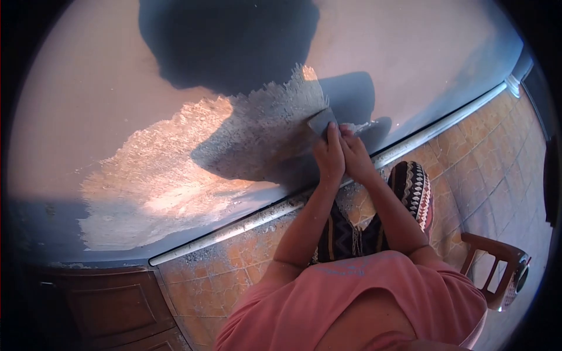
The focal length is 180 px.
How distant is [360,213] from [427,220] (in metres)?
0.438

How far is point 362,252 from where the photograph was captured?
0.450 m

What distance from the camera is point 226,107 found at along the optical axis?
0.240 meters

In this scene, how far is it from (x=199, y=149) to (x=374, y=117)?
0.451m

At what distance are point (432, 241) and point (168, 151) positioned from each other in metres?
1.051

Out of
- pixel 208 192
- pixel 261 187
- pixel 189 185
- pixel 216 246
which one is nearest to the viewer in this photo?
pixel 189 185

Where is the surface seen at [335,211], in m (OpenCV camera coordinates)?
(0.186, 0.108, 0.613)

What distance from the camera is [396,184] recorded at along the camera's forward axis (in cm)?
38.3

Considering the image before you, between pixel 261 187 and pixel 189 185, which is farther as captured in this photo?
pixel 261 187

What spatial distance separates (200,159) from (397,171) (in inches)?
17.94

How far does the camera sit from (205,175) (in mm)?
393

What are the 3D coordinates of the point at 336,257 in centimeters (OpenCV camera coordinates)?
(16.7, 24.0, 51.3)

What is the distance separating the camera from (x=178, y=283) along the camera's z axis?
987mm

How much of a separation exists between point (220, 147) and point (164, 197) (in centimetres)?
22.5

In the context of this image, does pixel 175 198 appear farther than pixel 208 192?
No

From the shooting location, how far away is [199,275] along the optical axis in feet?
3.131

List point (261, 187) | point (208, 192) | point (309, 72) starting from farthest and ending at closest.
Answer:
1. point (261, 187)
2. point (208, 192)
3. point (309, 72)

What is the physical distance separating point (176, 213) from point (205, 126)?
39.8 centimetres

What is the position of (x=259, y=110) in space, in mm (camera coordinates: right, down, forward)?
(-37, -115, 274)

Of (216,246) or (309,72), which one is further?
(216,246)

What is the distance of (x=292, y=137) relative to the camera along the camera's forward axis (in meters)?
0.399

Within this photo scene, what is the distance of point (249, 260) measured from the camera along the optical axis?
0.883 meters

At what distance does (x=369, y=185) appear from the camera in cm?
33.1
